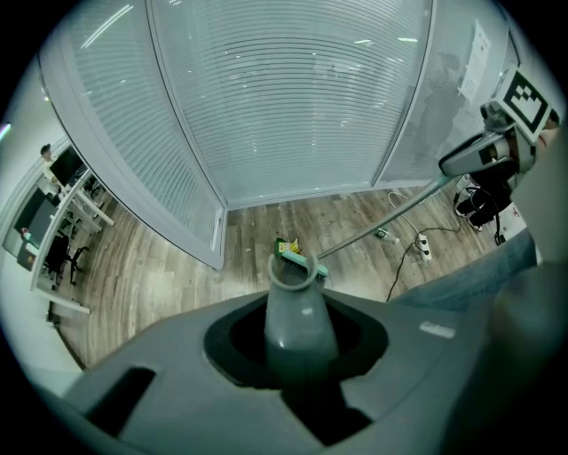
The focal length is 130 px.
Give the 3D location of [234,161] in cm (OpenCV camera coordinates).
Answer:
(-31.0, -37.1, 69.9)

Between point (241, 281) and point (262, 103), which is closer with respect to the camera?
point (262, 103)

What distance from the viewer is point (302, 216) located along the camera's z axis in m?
0.93

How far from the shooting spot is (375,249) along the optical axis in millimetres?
774

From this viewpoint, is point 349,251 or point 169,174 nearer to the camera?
point 169,174

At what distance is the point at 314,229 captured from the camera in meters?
0.87

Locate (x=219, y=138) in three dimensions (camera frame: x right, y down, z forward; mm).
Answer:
(-351, -446, 568)

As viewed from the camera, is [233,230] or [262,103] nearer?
[262,103]

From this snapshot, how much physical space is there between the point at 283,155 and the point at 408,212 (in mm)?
1125

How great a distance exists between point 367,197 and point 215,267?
1.23 m

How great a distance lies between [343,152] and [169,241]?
1.03 meters

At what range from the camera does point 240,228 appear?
35.02 inches

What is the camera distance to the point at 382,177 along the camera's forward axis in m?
0.98

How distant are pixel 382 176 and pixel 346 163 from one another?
41.4 cm

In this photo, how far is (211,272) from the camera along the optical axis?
0.72 m

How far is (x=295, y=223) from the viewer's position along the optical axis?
2.957 ft

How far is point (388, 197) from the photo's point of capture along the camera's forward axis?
102.5 centimetres
